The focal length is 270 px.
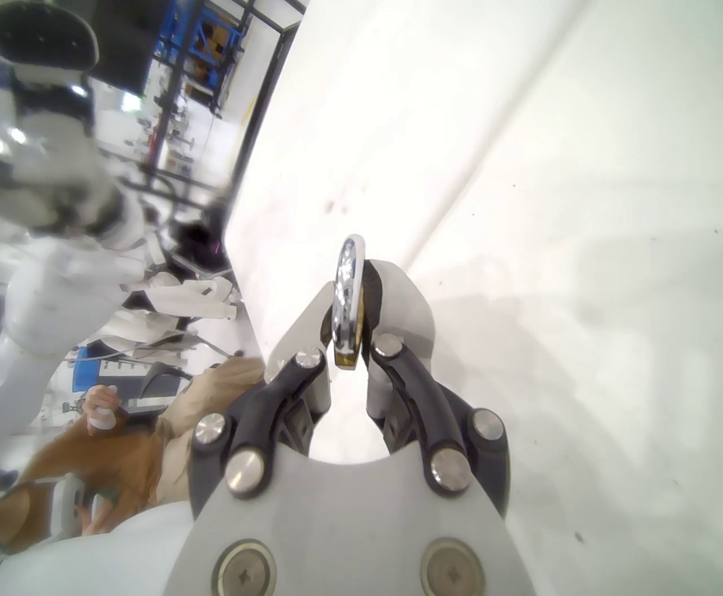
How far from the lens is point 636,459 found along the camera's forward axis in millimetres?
84

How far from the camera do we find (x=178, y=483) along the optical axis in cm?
67.6

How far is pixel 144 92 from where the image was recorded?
9.425 feet

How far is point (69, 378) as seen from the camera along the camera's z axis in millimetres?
2441

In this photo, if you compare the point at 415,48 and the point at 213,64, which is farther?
the point at 213,64

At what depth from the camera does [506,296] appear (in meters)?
0.13

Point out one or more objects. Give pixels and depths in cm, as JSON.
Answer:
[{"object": "lock", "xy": [344, 315], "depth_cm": 8.5}]

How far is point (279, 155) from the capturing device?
375 mm

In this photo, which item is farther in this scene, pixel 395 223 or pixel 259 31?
pixel 259 31

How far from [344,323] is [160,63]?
438.0 centimetres

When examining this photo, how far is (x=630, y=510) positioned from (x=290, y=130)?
17.12 inches

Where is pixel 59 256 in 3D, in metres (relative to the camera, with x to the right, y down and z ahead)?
(-0.303, -0.031, 0.263)

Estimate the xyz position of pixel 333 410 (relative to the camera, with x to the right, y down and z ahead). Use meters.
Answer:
(-0.016, 0.098, 0.214)

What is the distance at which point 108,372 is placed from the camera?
7.951 ft

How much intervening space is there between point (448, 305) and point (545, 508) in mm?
97

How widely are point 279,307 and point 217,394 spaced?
0.58 metres

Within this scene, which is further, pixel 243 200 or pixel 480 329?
pixel 243 200

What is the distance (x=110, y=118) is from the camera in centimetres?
257.6
